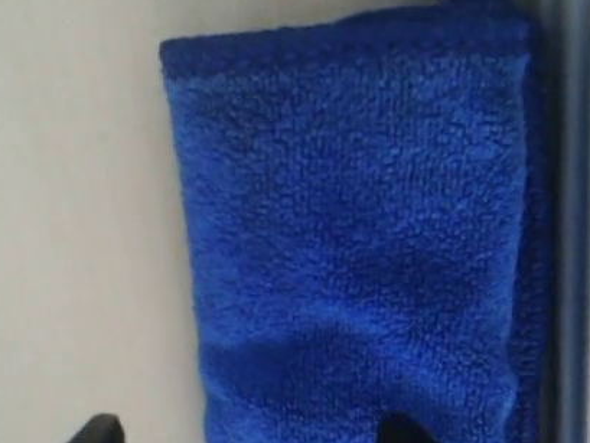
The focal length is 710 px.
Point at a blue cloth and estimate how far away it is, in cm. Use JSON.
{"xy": [362, 153], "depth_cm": 12.4}
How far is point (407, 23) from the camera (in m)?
0.119
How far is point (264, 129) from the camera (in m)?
0.124
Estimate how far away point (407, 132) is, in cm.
12.3
